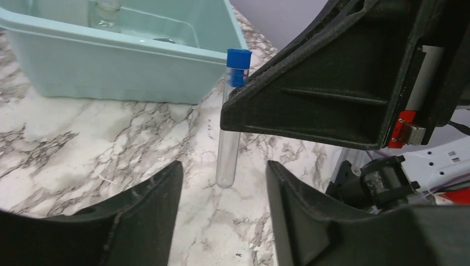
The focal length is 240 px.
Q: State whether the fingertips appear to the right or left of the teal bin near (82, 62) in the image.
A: Right
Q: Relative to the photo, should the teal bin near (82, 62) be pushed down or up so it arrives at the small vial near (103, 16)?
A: Up
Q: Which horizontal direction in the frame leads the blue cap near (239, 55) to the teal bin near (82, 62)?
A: Left
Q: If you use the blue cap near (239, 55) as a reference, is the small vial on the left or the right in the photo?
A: Left
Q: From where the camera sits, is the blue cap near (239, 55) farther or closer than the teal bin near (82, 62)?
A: Closer
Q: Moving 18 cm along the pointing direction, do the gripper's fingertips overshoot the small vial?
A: Nope
